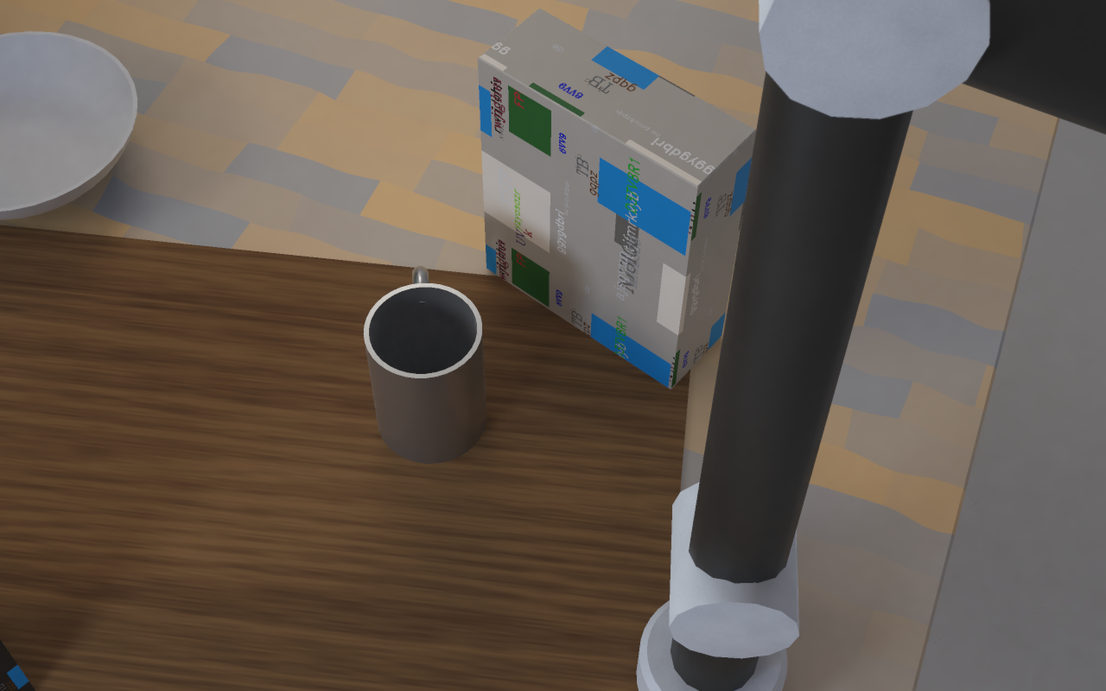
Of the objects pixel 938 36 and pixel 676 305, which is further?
pixel 676 305

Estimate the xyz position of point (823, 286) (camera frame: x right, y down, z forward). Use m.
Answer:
(0.092, -0.020, 0.499)

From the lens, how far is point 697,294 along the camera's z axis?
2.884 feet

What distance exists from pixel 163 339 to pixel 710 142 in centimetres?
38.8

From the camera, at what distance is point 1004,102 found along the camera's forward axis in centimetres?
109.5

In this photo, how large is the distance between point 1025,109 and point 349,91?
0.501 meters

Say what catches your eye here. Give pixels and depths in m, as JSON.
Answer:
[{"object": "box", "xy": [610, 193], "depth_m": 0.841}]

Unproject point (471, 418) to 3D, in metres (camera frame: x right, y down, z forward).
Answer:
(-0.049, 0.044, 0.886)

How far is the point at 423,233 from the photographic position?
101.4cm

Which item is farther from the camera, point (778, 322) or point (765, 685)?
point (765, 685)

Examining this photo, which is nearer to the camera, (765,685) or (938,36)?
(938,36)

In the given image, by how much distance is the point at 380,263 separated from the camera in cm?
99.8

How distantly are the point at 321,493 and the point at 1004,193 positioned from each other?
0.522m

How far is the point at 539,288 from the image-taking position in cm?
96.4

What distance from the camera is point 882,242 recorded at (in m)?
1.014

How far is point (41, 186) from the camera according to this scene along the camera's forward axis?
103.0cm

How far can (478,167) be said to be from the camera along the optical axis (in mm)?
1051

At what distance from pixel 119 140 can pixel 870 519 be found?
572 millimetres
